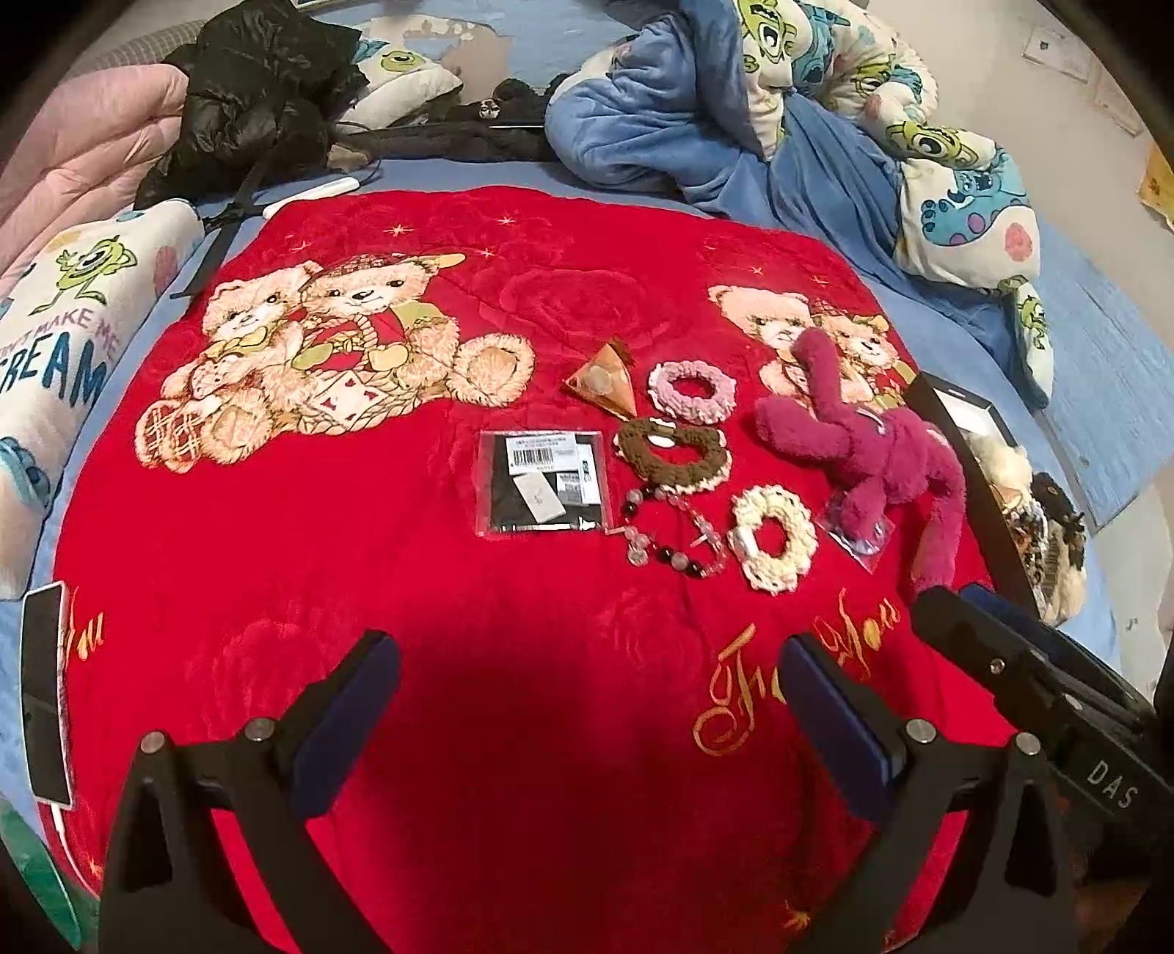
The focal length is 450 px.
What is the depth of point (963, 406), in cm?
44.5
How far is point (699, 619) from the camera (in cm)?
26.3
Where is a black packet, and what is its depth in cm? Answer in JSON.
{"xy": [544, 481], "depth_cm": 29.3}
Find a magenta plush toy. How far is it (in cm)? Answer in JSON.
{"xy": [881, 459], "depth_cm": 29.7}
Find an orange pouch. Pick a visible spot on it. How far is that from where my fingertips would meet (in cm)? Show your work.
Where the fingertips would meet: pixel (586, 616), depth ≈ 13.1 cm
Orange pouch: pixel (602, 379), depth ≈ 32.3 cm
Forward = object depth - fingertip depth = 32.3 - 13.1 = 19.2 cm
Right of the fingertips ≈ 1.2 cm
Down from the fingertips ≈ -12.3 cm
Distance = √(forward² + right² + down²) = √(19.2² + 1.2² + (-12.3)²) = 22.8 cm
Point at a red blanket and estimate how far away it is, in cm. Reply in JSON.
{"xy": [309, 558], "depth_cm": 23.6}
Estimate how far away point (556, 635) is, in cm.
24.3
